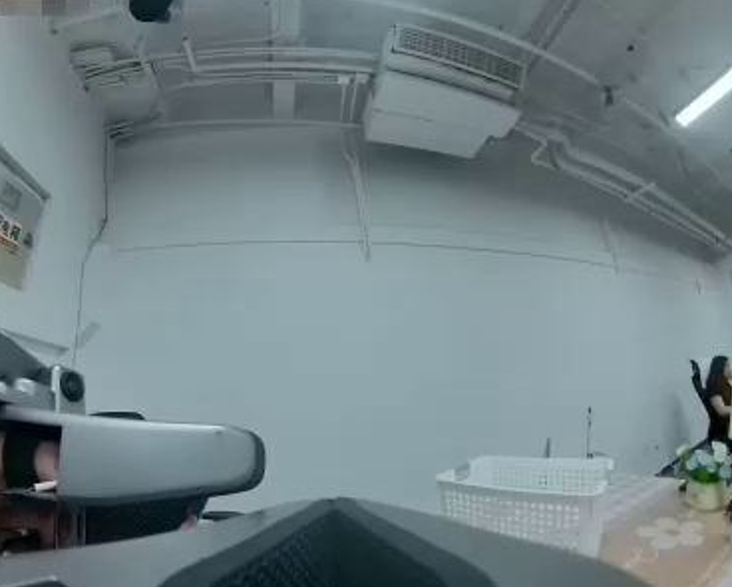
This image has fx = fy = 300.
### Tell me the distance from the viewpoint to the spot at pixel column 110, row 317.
1.38m

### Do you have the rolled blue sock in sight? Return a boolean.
False

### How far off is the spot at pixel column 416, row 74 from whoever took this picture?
1.64m

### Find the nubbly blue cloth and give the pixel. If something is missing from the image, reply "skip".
skip

